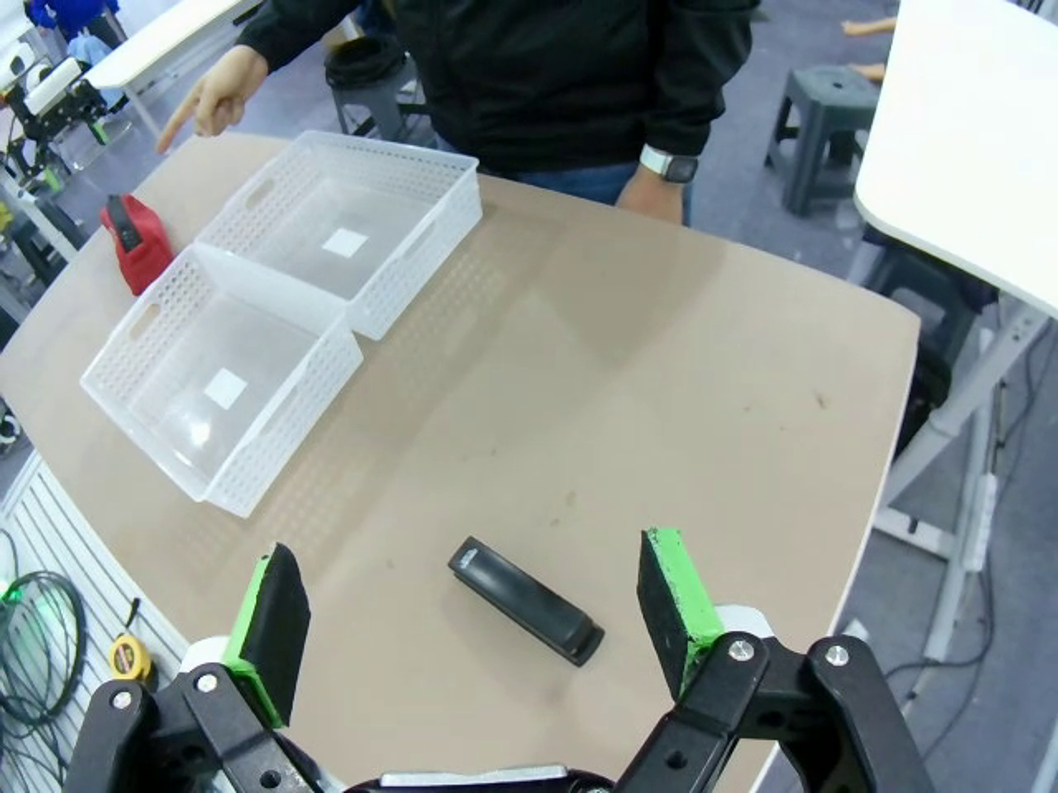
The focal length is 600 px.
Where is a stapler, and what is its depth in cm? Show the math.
Position in the image: (524, 600)
Edge pixels: (458, 550), (594, 650)
Span in pixels = sqrt((594 - 458)^2 + (650 - 550)^2) = 169 px
Real span: about 11.8 cm
Distance = focal length * real span / span in pixels = 600 * 11.8 / 169 = 41.9 cm
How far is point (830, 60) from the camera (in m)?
2.217
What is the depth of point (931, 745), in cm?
96.8
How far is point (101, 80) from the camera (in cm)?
137.9
